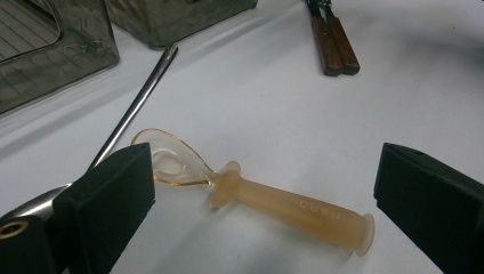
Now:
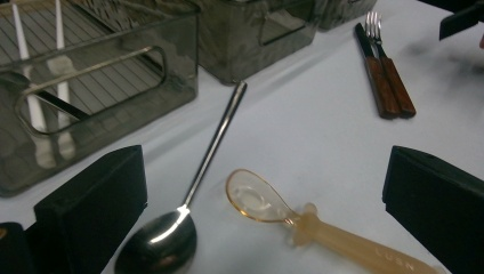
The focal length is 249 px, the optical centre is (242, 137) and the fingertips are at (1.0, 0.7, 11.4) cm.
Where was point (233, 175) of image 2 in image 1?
[139, 135]
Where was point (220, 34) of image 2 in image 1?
out of view
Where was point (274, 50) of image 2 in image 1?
[212, 12]
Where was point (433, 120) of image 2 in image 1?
[378, 75]
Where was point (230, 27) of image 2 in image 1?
out of view
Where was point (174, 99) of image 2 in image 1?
[88, 65]
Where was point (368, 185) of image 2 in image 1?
[305, 142]
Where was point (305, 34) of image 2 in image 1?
out of view
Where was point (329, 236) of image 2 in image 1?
[252, 194]
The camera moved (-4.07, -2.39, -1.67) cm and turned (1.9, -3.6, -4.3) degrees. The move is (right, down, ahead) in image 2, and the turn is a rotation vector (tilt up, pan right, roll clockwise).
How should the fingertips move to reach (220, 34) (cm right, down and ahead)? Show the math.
Same point in image 1: out of view, so can't triangulate
Depth ≈ 20.3 cm
Right of the camera = (x - centre x) * depth / focal length = (220 - 242) * 20.3 / 249 = -1.8 cm
Down from the camera = (y - centre y) * depth / focal length = (34 - 137) * 20.3 / 249 = -8.4 cm
Offset = (right, down, depth) - fingertips = (-1.8, -8.4, 20.3) - (1.0, 0.7, 11.4) = (-2.8, -9.1, 8.9) cm
Between the fingers? no
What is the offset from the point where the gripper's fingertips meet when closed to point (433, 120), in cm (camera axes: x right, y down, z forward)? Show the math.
Same point in image 1: (378, 75)
Lens distortion: small
With the camera's turn undone = (378, 75) rotated by (-1.9, 3.6, 4.3) degrees = (402, 93)
Shift in x = 402 - 433 = -31 px
Pixels from centre = 402 - 242 = 160 px
Depth = (focal length * move right - pixels from centre * move ahead) / shift = (249 * (-4.07) - 160 * (-1.67)) / (-31) = (-1013.43 - (-267.2)) / (-31) = -746.23 / (-31) = 24.1 cm
Right of the camera ≈ 18.8 cm
Down from the camera ≈ -1.6 cm
Offset = (right, down, depth) - fingertips = (18.8, -1.6, 24.1) - (1.0, 0.7, 11.4) = (17.8, -2.3, 12.7) cm
Between the fingers? no
